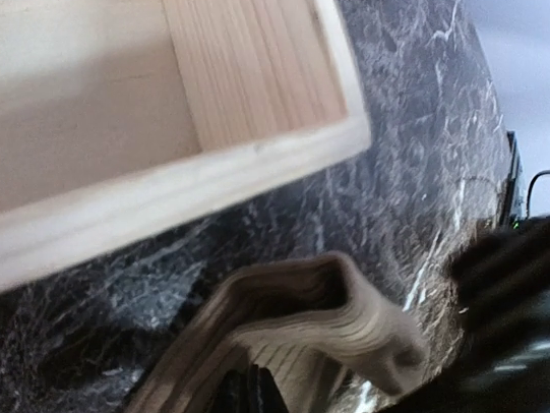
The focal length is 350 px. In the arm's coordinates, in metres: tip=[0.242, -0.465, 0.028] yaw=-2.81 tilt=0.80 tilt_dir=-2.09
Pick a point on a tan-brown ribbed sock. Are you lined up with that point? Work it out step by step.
Tan-brown ribbed sock: at (306, 318)
Where the gripper would land if lowered straight down: (218, 364)
Gap right in the picture ≈ 0.016 m
Gap up in the picture ≈ 0.017 m
Picture right, in the arm's axes = (cos(yaw), sin(yaw)) = (cos(-2.81), sin(-2.81)) = (-0.946, -0.326)
Picture up, in the arm's axes = (-sin(yaw), cos(yaw)) = (0.326, -0.946)
Move = gap right × picture right + gap up × picture up = 0.016 × (-0.946, -0.326) + 0.017 × (0.326, -0.946) = (-0.010, -0.021) m
New position = tip + move = (0.242, -0.465) + (-0.010, -0.021) = (0.232, -0.486) m
Distance to move = √((-0.010)² + (-0.021)²) = 0.023 m
Lined up (within 0.02 m)? 0.023 ≥ 0.02, so no
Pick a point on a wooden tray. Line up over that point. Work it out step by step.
Wooden tray: at (117, 97)
Where the gripper would land if lowered straight down: (218, 364)
Gap right in the picture ≈ -0.032 m
Gap up in the picture ≈ 0.079 m
Picture right, in the arm's axes = (cos(yaw), sin(yaw)) = (cos(-2.81), sin(-2.81)) = (-0.946, -0.326)
Picture up, in the arm's axes = (-sin(yaw), cos(yaw)) = (0.326, -0.946)
Move = gap right × picture right + gap up × picture up = -0.032 × (-0.946, -0.326) + 0.079 × (0.326, -0.946) = (0.056, -0.064) m
New position = tip + move = (0.242, -0.465) + (0.056, -0.064) = (0.298, -0.529) m
Distance to move = √(0.056² + (-0.064)²) = 0.085 m
Lined up already (within 0.02 m)? 0.085 ≥ 0.02, so no
